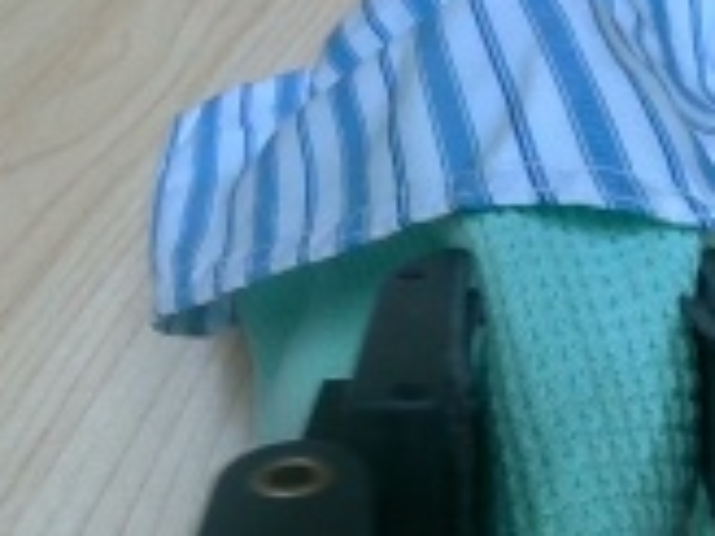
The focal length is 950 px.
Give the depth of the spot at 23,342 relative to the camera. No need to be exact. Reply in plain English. The spot at 23,342 lies at roughly 19 centimetres from the camera.
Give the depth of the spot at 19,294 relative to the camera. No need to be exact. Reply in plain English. The spot at 19,294 lies at roughly 20 centimetres from the camera.
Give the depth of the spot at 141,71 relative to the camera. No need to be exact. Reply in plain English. The spot at 141,71 lies at roughly 22 centimetres from the camera.
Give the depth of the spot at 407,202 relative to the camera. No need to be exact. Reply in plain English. The spot at 407,202 lies at roughly 11 centimetres from the camera.
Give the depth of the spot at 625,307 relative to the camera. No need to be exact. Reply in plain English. The spot at 625,307 lies at roughly 10 centimetres from the camera.
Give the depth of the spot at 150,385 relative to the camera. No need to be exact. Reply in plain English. The spot at 150,385 lies at roughly 18 centimetres from the camera.
